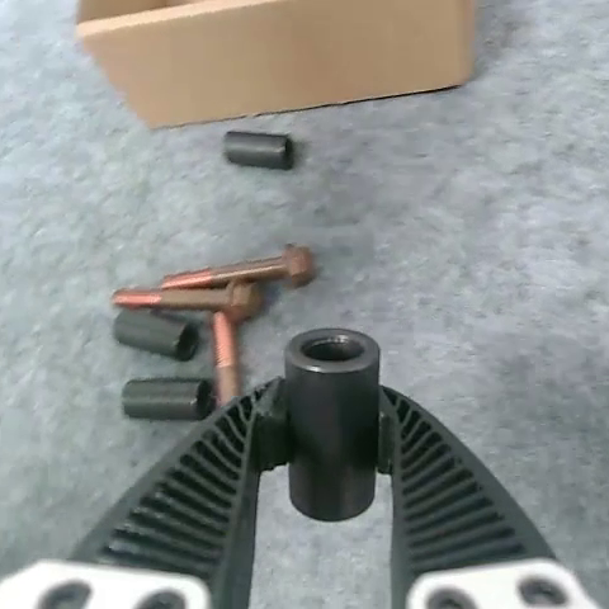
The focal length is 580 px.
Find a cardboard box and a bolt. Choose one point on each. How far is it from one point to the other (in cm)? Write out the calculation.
Cardboard box: at (202, 60), depth ≈ 28.6 cm
Bolt: at (239, 301), depth ≈ 25.6 cm
Offset in the image plane ≈ 12.1 cm
Depth offset = 28.6 - 25.6 = 3.0 cm
Straight-line distance = sqrt(offset in the image plane^2 + depth offset^2) = sqrt(12.1^2 + 3.0^2) = 12.5 cm
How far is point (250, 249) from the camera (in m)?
0.28
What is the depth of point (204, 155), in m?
0.32
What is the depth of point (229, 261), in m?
0.28
